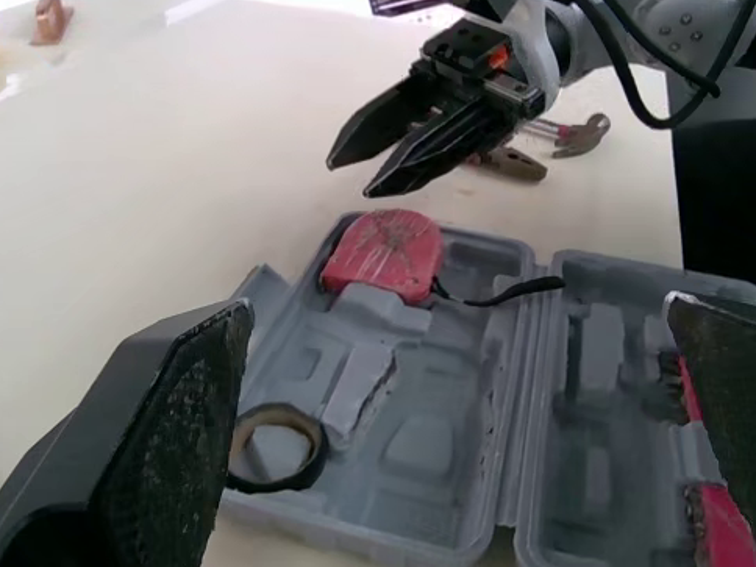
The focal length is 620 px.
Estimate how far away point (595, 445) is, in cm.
25.0
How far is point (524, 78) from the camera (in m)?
0.307
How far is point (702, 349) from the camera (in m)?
0.095
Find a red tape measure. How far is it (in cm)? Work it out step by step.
Location: (383, 249)
Endpoints: (337, 247), (440, 261)
Span in the image = sqrt((440 - 337)^2 + (261 - 247)^2) = 104 px
Physical span ≈ 5.7 cm
Distance = focal length * physical span / span in the image = 620 * 5.7 / 104 = 34.0 cm
